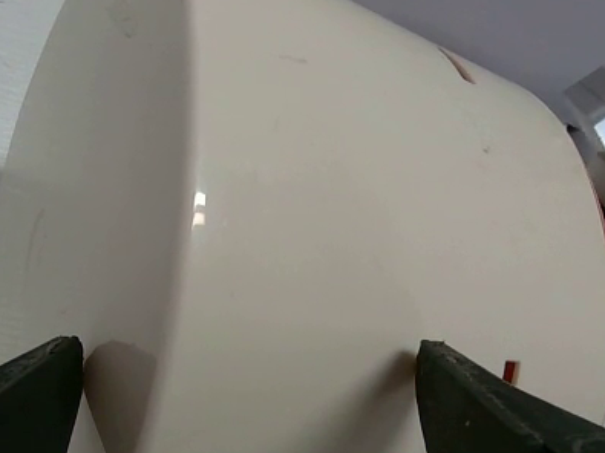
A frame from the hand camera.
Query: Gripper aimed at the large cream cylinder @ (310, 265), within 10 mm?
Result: no
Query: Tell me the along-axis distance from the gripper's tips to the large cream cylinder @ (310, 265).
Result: 5 mm
